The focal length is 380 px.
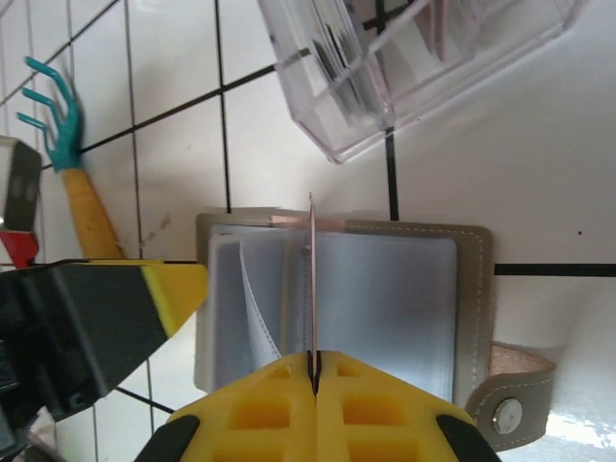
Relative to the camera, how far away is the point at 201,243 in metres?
0.226

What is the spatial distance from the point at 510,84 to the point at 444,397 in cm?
11.1

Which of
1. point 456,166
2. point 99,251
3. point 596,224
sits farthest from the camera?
point 99,251

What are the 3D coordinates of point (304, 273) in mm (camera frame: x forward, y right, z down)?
(176, -1, 18)

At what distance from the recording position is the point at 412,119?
0.479ft

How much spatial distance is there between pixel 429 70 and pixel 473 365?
0.109 m

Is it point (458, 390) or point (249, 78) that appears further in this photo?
point (249, 78)

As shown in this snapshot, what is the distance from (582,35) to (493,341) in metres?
0.100

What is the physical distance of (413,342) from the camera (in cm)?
14.3

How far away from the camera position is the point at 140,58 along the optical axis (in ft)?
0.874

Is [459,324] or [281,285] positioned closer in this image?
[459,324]

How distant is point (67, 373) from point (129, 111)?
0.621 ft

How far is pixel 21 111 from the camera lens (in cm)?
42.5

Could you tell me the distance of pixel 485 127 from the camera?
0.426ft

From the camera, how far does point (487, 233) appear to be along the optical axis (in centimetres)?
13.1

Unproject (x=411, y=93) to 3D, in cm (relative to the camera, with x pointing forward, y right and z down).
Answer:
(14.6, 4.0, -5.4)

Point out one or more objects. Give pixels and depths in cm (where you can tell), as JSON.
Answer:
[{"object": "card holder", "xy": [385, 299], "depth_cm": 15.0}, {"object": "red credit card", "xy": [313, 279]}]

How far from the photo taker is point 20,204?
18.5 cm
